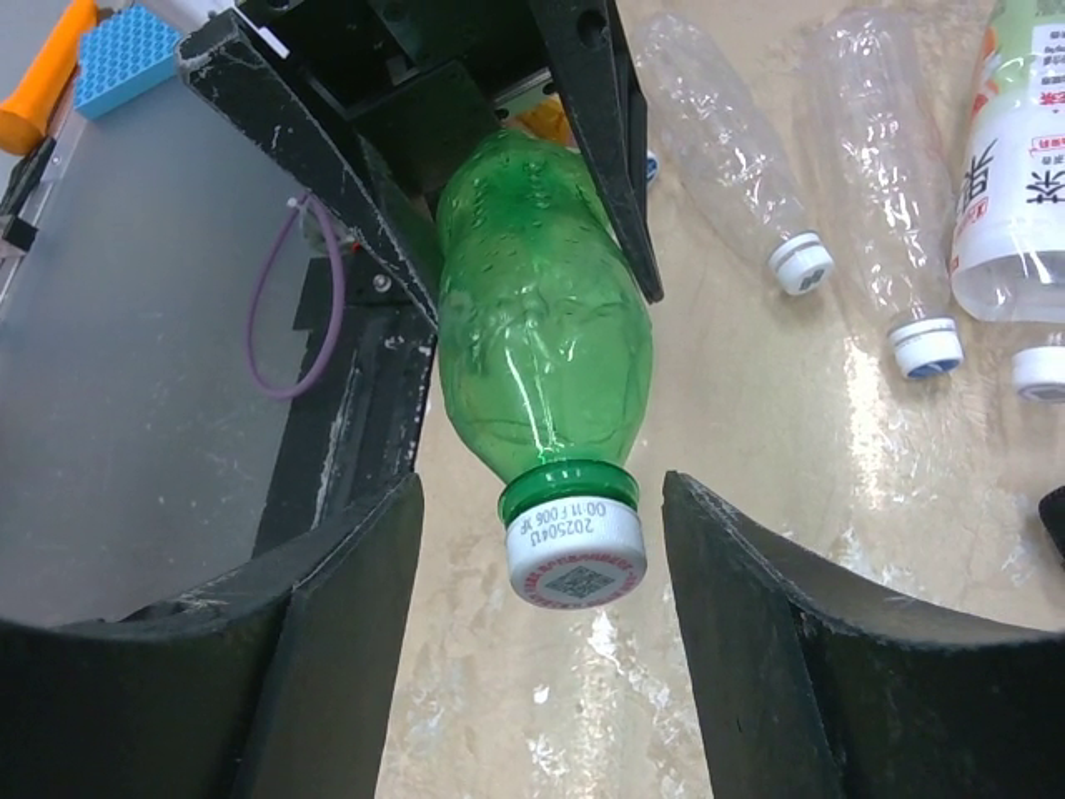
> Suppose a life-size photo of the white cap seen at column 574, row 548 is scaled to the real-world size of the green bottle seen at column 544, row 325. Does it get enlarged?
yes
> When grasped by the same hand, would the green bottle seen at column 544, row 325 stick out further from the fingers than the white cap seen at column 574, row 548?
yes
